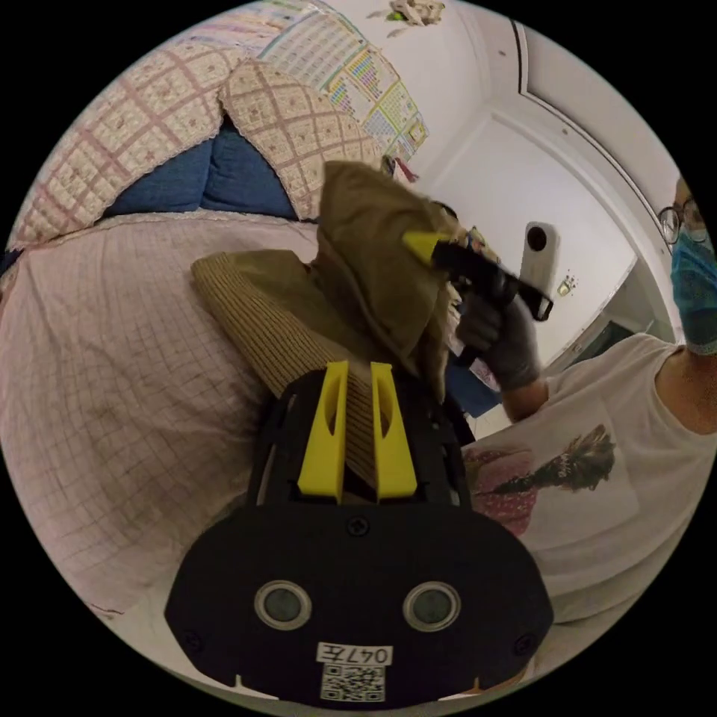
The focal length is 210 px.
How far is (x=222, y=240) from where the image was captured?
0.808 meters

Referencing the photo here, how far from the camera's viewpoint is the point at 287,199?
134.2 cm

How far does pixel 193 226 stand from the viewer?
75.5 centimetres

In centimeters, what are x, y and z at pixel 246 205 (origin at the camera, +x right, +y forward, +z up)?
(-85.1, 114.3, 118.8)

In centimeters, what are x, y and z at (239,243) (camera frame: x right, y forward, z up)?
(-63.0, 87.2, 63.3)

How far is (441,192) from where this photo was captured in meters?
4.042

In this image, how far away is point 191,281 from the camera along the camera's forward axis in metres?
0.545

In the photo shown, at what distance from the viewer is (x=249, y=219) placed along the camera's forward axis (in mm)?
1153

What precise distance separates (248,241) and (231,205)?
23.36 inches

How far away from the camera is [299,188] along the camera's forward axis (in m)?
1.331

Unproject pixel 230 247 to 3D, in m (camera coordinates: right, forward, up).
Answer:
(-0.630, 0.804, 0.569)

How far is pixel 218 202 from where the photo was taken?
0.994 metres

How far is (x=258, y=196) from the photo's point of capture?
1149 mm
